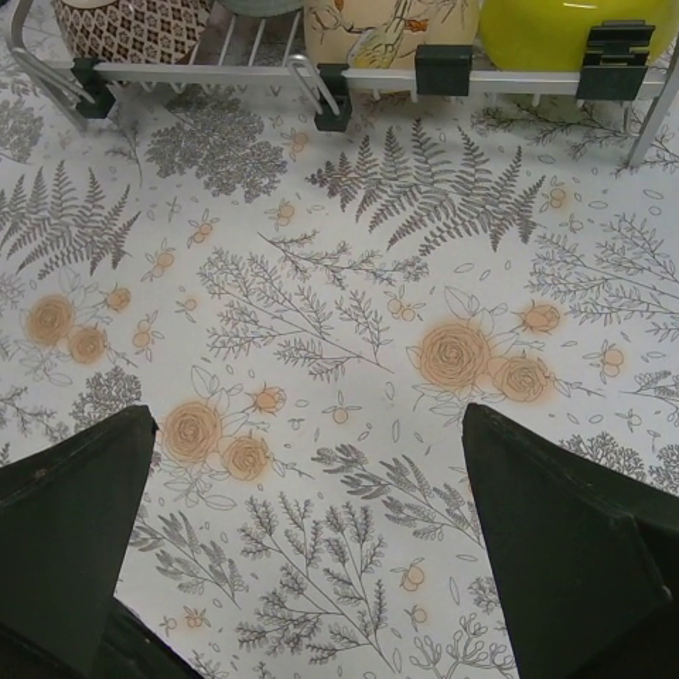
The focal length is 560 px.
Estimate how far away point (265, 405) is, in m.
0.352
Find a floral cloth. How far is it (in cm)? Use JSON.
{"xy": [306, 296], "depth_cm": 36.8}
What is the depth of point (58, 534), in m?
0.094
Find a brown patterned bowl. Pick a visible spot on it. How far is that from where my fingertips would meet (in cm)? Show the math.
Where the fingertips would meet: pixel (306, 417), depth: about 14.9 cm
Brown patterned bowl: pixel (120, 31), depth: about 37.3 cm
Forward = object depth - fingertip depth = 37.3 - 14.9 = 22.4 cm
Right of the fingertips: about -12.8 cm
Down from the fingertips: about -23.2 cm
Total distance = sqrt(forward^2 + right^2 + down^2) = sqrt(22.4^2 + (-12.8)^2 + (-23.2)^2) = 34.7 cm
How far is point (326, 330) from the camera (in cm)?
35.8
